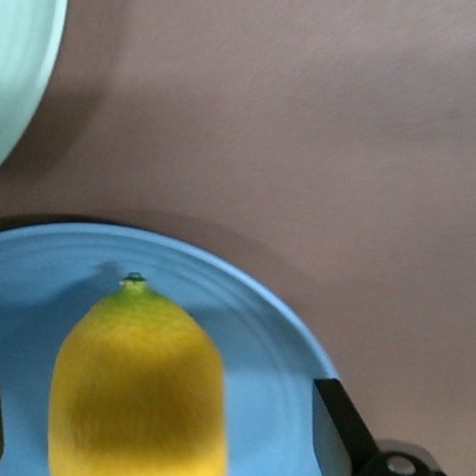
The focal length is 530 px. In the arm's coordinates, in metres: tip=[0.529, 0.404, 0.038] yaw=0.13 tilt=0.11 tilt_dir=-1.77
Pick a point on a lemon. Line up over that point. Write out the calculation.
Lemon: at (137, 421)
Spot straight below the gripper: (158, 387)
Gap right in the image ≈ -0.004 m
Gap up in the image ≈ -0.002 m
Image right, in the arm's axes = (cos(yaw), sin(yaw)) = (cos(0.13), sin(0.13)) = (0.992, 0.130)
Image up, in the arm's axes = (-sin(yaw), cos(yaw)) = (-0.130, 0.992)
Move = gap right × image right + gap up × image up = -0.004 × (0.992, 0.130) + (-0.002) × (-0.130, 0.992) = (-0.004, -0.003) m
New position = tip + move = (0.529, 0.404) + (-0.004, -0.003) = (0.525, 0.401) m
Length of the move = √((-0.004)² + (-0.003)²) = 0.005 m
Lined up to begin with (within 0.02 m)? 0.005 < 0.02, so yes
